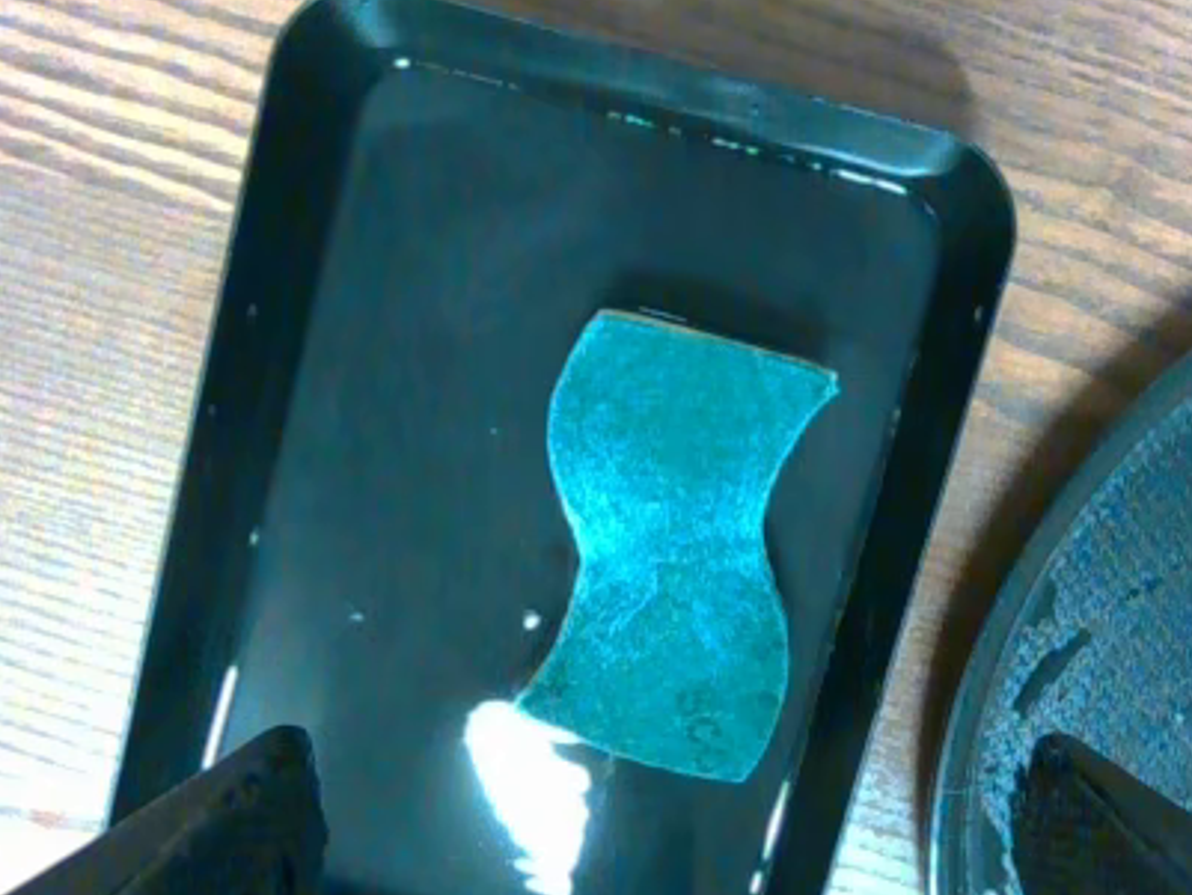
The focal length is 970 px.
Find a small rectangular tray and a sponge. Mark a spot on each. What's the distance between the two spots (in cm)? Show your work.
Small rectangular tray: pixel (280, 441), depth ≈ 28.0 cm
Sponge: pixel (670, 575), depth ≈ 25.7 cm
Offset in the image plane ≈ 11.9 cm
Depth offset = 28.0 − 25.7 = 2.3 cm
Total distance = √(offset in the image plane² + depth offset²) = √(11.9² + 2.3²) = 12.1 cm
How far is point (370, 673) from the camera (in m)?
0.288
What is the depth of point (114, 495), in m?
0.286
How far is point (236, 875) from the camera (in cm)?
8.0
